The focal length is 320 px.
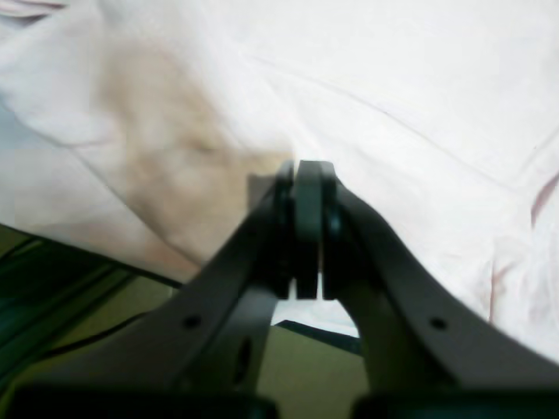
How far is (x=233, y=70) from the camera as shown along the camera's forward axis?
0.144 m

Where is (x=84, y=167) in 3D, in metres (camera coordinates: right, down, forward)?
(-0.101, -0.022, 0.179)

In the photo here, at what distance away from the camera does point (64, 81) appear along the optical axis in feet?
0.483

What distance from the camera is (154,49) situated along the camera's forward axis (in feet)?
0.480

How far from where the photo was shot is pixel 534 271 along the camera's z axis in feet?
0.476

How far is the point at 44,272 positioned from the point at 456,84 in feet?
1.031

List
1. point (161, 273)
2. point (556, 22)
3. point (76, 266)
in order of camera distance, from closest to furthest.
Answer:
1. point (556, 22)
2. point (161, 273)
3. point (76, 266)

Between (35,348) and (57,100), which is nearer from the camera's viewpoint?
(57,100)

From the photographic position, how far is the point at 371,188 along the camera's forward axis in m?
0.150

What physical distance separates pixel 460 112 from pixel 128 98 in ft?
0.492

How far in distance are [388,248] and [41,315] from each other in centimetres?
28.4

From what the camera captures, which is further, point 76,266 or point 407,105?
point 76,266

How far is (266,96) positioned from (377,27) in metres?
0.056

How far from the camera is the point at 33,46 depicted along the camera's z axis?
0.139 m

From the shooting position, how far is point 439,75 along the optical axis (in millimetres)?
132

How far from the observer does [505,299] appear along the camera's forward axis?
0.491 ft

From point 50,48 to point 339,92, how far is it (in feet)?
0.404

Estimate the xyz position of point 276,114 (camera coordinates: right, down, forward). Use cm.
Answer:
(-0.1, -4.3, 14.7)

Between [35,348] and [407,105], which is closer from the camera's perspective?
[407,105]

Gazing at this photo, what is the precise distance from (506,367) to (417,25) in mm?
134

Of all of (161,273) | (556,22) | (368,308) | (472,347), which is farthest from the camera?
(161,273)

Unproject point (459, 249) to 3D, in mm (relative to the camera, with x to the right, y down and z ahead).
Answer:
(90, 20, 150)

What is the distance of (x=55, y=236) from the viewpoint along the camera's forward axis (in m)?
0.195
